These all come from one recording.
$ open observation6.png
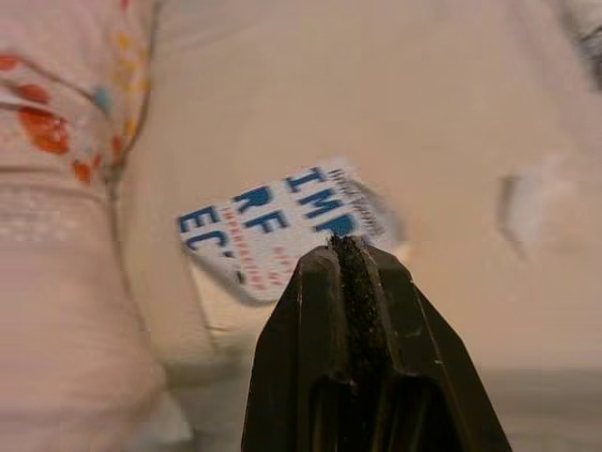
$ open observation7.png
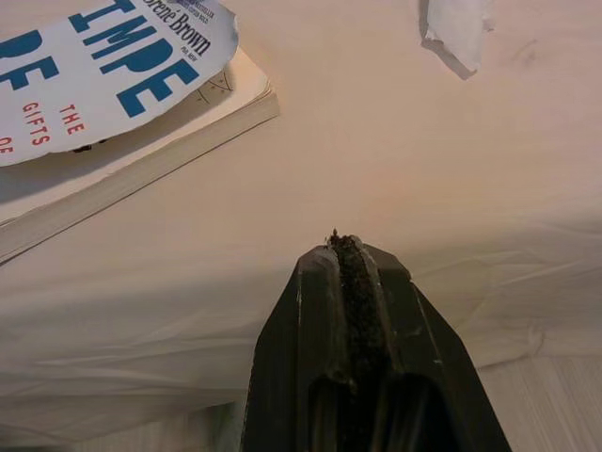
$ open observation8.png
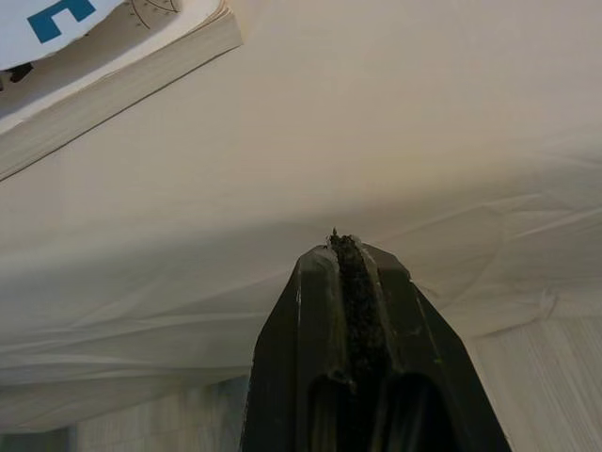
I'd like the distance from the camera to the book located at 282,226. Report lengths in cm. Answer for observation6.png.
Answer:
From where the picture was taken, the book located at 282,226 is about 36.4cm away.
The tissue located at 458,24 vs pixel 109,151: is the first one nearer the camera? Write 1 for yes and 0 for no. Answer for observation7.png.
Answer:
0
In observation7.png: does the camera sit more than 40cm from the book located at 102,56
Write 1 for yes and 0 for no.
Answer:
0
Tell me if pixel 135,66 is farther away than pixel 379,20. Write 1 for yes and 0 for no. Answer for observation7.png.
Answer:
0
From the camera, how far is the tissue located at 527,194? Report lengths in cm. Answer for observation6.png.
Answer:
The depth of the tissue located at 527,194 is 37.5cm.
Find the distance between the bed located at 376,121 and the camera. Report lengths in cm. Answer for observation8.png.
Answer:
The scene depth at the bed located at 376,121 is 13.4cm.
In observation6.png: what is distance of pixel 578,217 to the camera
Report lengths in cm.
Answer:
The distance from the camera to pixel 578,217 is 37.0cm.
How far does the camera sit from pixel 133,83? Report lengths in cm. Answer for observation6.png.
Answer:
The camera sees pixel 133,83 at a depth of 41.6cm.
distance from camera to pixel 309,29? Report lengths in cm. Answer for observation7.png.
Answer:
The distance from the camera to pixel 309,29 is 21.3cm.
